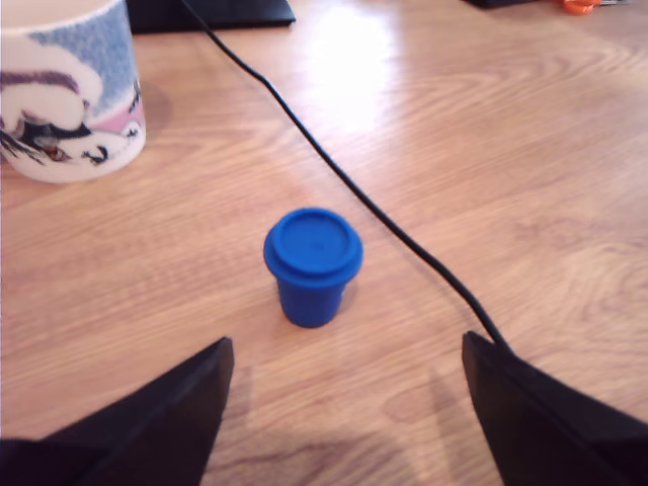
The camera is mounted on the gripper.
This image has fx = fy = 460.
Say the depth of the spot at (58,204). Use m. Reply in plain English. I'd estimate 0.223 metres.
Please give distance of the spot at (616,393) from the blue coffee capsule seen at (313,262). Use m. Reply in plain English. 0.129 metres or so.
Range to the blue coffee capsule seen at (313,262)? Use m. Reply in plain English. Around 0.156 metres.
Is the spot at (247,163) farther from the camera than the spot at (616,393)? Yes
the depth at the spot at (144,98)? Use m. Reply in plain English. It's about 0.293 metres away.
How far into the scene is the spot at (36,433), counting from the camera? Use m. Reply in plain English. The spot at (36,433) sits about 0.151 metres away.
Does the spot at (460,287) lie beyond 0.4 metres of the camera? No
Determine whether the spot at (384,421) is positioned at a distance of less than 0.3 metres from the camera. Yes
